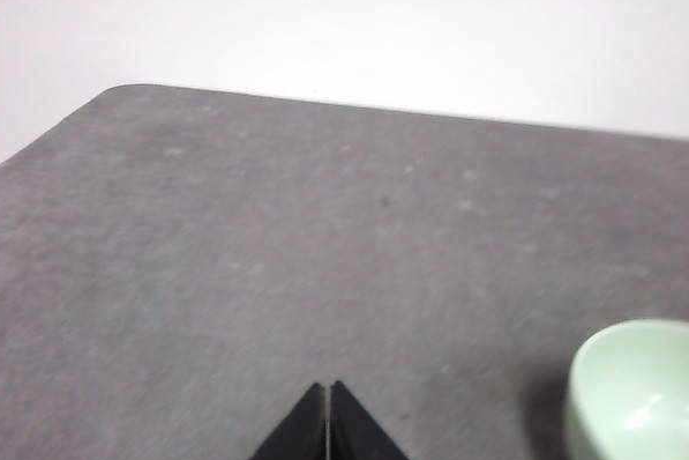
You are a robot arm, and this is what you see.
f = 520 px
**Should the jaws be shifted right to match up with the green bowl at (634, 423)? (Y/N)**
Y

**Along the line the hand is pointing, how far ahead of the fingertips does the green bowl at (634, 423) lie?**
Approx. 11.7 centimetres.

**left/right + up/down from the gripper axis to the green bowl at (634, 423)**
15.3 centimetres to the right and 9.3 centimetres down.

